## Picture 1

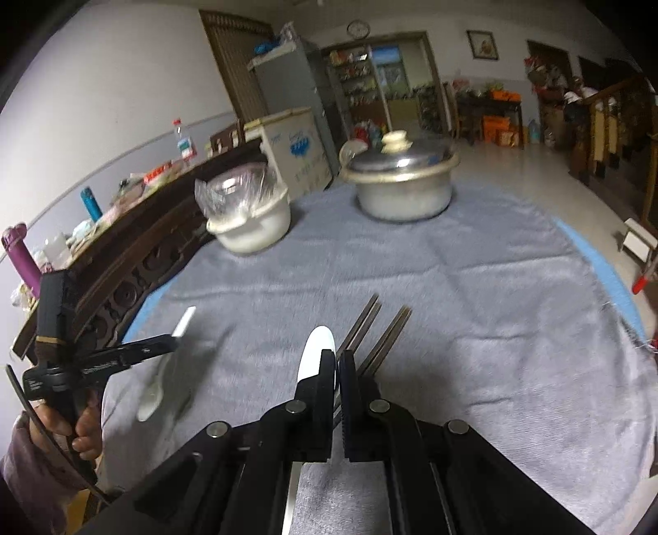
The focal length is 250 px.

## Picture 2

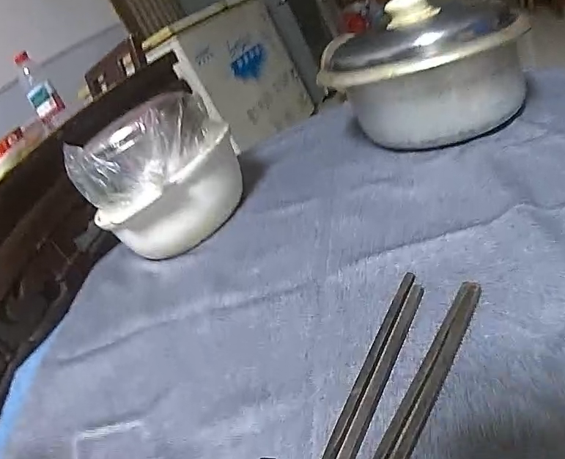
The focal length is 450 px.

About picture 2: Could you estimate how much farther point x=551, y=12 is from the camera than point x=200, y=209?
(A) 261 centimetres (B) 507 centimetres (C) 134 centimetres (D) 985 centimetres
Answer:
A
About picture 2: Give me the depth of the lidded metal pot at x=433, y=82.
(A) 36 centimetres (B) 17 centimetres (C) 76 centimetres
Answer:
A
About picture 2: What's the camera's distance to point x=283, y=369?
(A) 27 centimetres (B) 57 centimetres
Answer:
A
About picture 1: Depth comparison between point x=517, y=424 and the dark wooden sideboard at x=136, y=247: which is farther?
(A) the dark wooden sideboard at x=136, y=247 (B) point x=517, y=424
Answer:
A
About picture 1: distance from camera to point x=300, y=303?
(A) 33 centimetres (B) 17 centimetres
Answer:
A
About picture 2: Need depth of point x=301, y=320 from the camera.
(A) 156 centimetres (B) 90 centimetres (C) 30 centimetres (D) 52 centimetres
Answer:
C
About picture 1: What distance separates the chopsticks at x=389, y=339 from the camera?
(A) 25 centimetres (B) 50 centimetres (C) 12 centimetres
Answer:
A
